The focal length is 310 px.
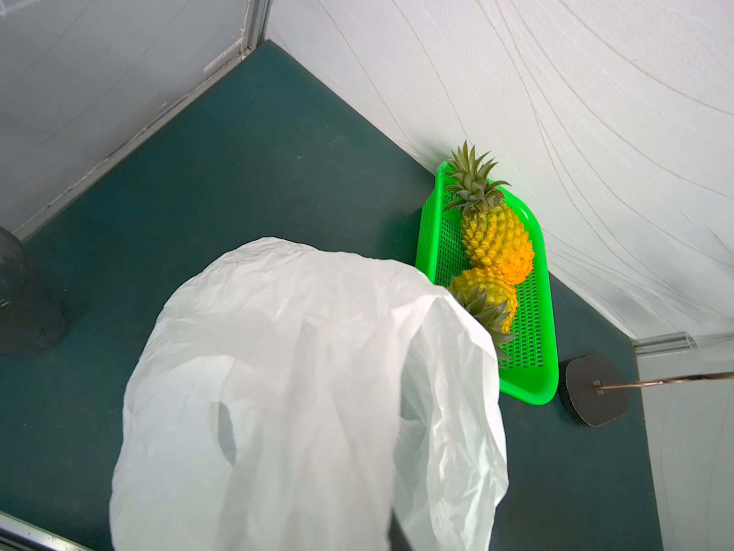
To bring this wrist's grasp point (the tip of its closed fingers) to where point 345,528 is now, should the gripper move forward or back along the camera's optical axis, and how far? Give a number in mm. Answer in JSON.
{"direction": "back", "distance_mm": 28}

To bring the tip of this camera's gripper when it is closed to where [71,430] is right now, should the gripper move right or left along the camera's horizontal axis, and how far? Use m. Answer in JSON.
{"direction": "left", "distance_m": 0.282}

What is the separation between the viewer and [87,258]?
335 millimetres

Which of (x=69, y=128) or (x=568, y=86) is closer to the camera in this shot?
(x=69, y=128)

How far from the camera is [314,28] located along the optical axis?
54.9 centimetres

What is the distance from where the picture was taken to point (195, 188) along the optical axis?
0.420 m

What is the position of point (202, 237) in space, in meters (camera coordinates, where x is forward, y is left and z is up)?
(0.403, 0.223, 0.048)

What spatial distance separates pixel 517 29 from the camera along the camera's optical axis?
47.3cm

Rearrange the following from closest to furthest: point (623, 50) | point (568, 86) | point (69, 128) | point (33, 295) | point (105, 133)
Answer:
point (33, 295) < point (69, 128) < point (105, 133) < point (623, 50) < point (568, 86)

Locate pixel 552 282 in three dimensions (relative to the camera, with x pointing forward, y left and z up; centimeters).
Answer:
(76.8, -43.8, -1.3)

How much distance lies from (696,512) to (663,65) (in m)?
0.767

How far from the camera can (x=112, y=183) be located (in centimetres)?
37.0

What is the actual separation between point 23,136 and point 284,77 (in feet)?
1.340

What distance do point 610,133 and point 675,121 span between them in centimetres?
7.8

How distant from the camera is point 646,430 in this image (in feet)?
2.424

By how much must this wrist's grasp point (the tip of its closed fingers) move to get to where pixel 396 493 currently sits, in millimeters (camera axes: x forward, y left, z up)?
(2, -15, -16)

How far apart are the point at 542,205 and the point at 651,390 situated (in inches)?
20.18

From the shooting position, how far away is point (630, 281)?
770 millimetres

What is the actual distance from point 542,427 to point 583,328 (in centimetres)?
29.7

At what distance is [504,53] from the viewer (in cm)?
50.2

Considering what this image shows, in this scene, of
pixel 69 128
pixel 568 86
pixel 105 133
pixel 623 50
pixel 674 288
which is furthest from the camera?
pixel 674 288

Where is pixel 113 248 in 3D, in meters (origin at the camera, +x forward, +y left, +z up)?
(0.351, 0.306, 0.031)

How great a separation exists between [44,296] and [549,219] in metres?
0.834

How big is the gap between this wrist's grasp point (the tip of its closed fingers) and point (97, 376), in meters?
0.350

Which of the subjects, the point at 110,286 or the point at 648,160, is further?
the point at 648,160

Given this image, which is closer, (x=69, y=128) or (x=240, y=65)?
(x=69, y=128)

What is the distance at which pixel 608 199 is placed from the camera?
2.092 ft
